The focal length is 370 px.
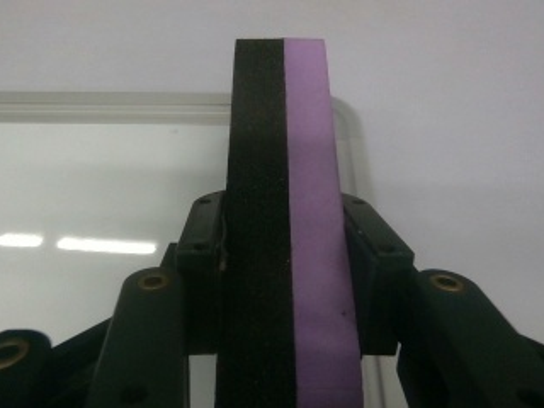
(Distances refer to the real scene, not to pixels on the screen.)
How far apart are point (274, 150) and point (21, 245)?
0.10 metres

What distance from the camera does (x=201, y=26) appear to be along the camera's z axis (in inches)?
8.25

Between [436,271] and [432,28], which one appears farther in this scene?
[432,28]

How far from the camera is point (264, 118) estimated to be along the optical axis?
0.10m

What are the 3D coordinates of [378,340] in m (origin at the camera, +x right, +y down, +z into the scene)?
(0.021, 0.028, 0.076)

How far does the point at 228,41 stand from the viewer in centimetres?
20.5

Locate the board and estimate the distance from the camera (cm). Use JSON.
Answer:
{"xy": [50, 186], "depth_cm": 14.2}

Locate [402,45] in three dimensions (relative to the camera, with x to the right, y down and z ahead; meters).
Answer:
(0.071, -0.088, 0.210)

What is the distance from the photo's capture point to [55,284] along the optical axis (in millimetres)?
125

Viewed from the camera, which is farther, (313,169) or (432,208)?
(432,208)

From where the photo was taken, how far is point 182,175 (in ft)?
0.49

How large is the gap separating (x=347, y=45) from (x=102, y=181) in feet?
0.49

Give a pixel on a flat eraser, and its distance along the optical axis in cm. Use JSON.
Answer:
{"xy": [281, 170], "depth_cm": 9.2}

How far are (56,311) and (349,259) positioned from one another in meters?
0.10

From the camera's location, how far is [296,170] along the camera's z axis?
0.09 meters

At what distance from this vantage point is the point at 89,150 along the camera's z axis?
15.1cm

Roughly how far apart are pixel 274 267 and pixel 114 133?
0.11 meters

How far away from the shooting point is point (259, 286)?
77 millimetres

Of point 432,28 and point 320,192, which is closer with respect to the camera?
point 320,192
